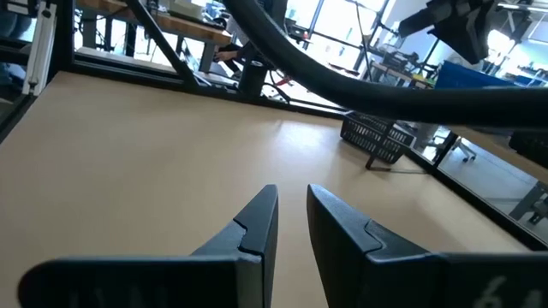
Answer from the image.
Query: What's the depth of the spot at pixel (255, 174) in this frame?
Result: Approximately 38.6 centimeters.
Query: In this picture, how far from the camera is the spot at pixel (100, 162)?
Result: Approximately 30.9 centimeters.
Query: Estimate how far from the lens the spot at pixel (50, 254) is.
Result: Approximately 20.5 centimeters.
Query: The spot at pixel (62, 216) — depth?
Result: Approximately 23.6 centimeters.
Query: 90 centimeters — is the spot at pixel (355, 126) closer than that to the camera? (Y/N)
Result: Y.
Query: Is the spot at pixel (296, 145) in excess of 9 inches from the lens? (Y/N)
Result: Y.
